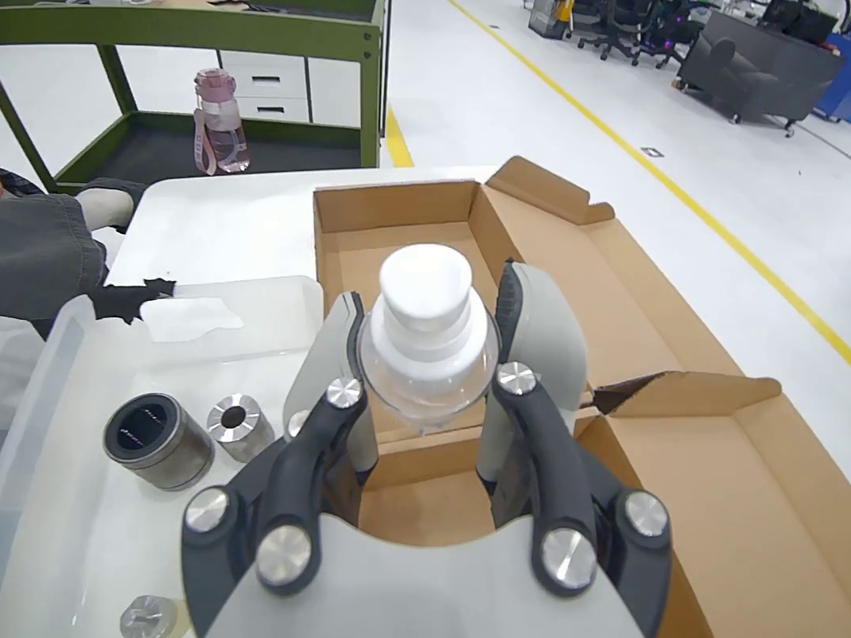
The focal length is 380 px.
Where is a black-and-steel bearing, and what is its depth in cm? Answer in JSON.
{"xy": [156, 442], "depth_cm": 25.1}
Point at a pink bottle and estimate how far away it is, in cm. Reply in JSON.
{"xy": [215, 124], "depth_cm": 83.1}
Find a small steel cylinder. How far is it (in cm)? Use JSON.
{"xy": [238, 426], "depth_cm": 28.3}
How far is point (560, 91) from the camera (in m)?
2.815
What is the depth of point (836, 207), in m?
2.248
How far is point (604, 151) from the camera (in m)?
2.203
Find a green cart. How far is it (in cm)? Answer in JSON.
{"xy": [172, 25], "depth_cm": 53.9}
